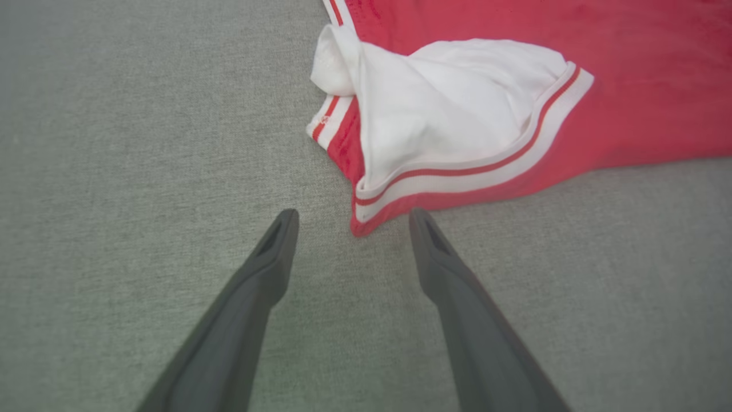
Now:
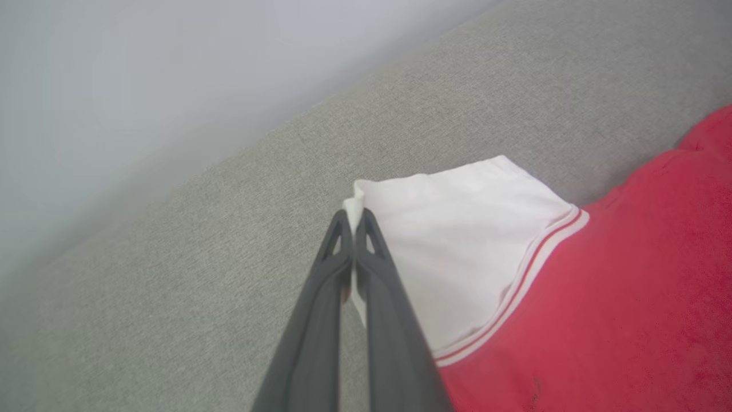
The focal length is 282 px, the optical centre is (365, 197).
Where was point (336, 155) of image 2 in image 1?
out of view
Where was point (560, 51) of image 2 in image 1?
out of view
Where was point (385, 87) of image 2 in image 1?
out of view
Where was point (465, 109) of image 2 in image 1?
out of view
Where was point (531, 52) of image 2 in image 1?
out of view
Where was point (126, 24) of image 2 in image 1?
out of view
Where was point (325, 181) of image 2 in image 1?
out of view
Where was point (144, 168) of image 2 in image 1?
out of view
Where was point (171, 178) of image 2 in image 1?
out of view
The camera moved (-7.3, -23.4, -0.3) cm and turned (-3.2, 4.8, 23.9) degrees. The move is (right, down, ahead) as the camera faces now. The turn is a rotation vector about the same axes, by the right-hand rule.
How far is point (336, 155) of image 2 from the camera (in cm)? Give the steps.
Same point in image 1: out of view, so can't triangulate
Depth by eye ≈ 26.4 cm
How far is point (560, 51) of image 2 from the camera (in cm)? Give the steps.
Same point in image 1: out of view, so can't triangulate
Depth by eye ≈ 28.8 cm
